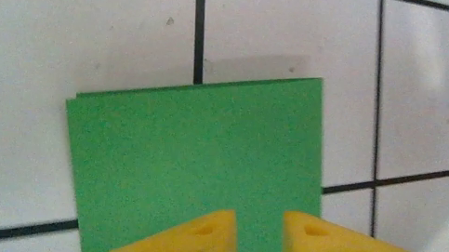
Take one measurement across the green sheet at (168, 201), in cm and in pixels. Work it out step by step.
Real size ≈ 10.2 cm
Endpoints: (77, 208), (320, 191)
Size in pixels = √((320 − 77)² + (208 − 191)²) = 244 px
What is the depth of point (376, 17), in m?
0.19
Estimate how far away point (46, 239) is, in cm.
12.0
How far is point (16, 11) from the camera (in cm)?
11.4
